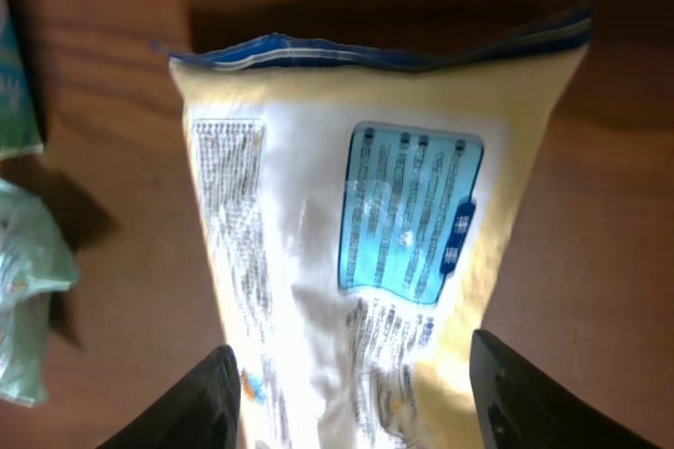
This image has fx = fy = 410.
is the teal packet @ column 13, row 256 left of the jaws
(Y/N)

Y.

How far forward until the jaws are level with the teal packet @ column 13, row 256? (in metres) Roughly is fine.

0.08 metres.

